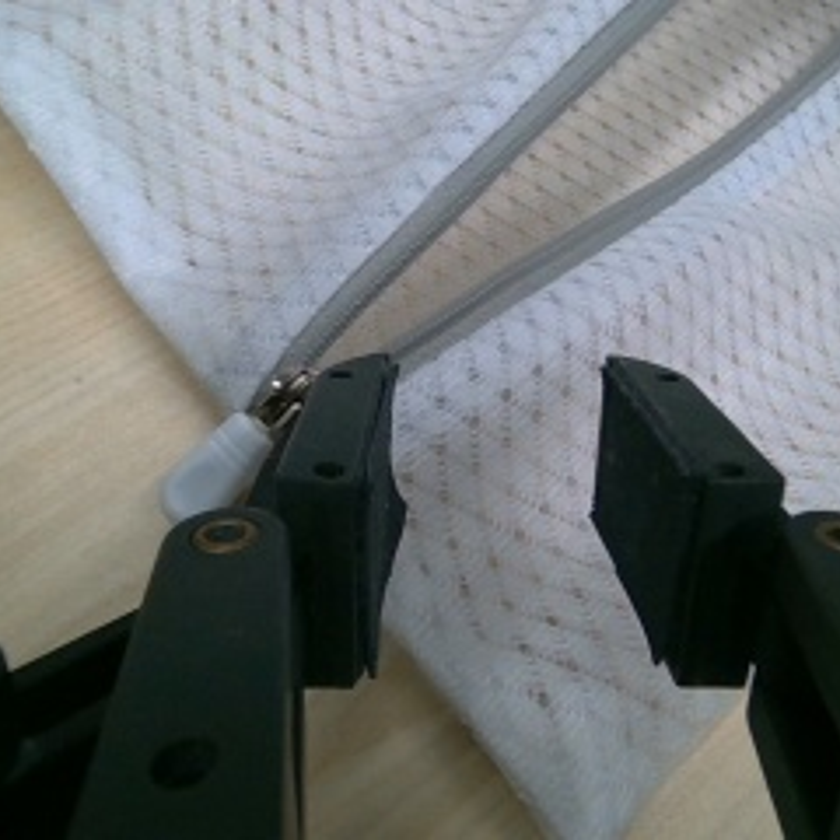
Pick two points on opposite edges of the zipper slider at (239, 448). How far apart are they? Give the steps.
Physical span: about 3.0 cm
Edge pixels: (171, 517), (312, 376)
Apparent span = sqrt((312 - 171)^2 + (517 - 376)^2) = 199 px
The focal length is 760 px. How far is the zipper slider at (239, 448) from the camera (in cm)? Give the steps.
Distance from the camera = focal length * physical span / apparent span = 760 * 3.0 / 199 = 11.5 cm
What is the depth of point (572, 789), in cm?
11.3
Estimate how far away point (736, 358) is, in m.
0.145
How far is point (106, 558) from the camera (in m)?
0.115
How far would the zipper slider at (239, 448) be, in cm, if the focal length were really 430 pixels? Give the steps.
Distance from the camera = focal length * physical span / apparent span = 430 * 3.0 / 199 = 6.5 cm
